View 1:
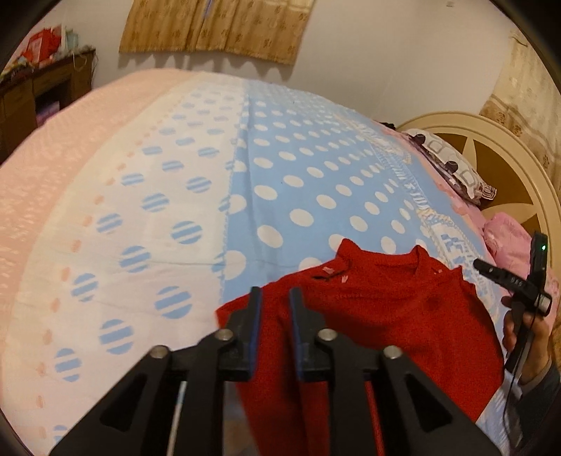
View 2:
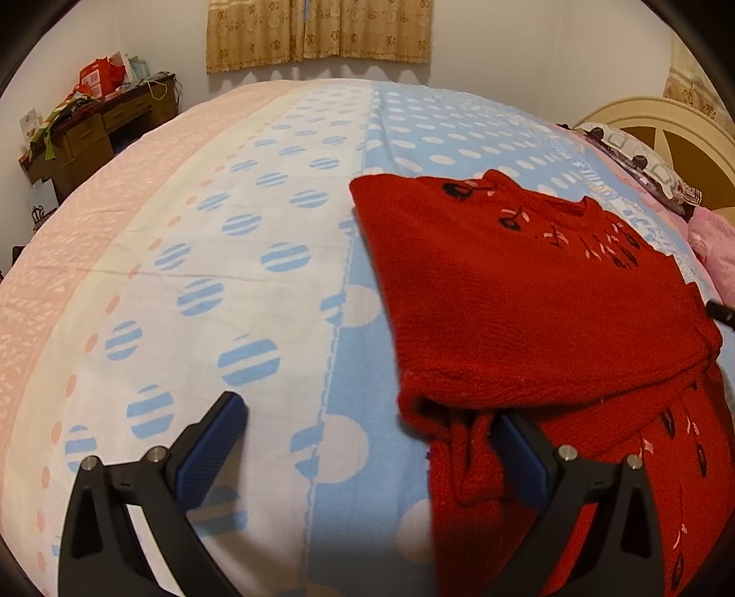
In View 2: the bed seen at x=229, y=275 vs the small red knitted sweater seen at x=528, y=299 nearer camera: the small red knitted sweater
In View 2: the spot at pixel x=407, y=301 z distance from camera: 12.1 cm
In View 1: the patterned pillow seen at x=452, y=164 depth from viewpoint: 74.7 cm
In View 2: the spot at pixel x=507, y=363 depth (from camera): 9.5 cm
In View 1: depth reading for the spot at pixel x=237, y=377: 6.2 cm
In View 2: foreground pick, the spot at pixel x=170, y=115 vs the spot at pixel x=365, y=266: the spot at pixel x=365, y=266
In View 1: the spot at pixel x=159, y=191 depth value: 21.8 cm
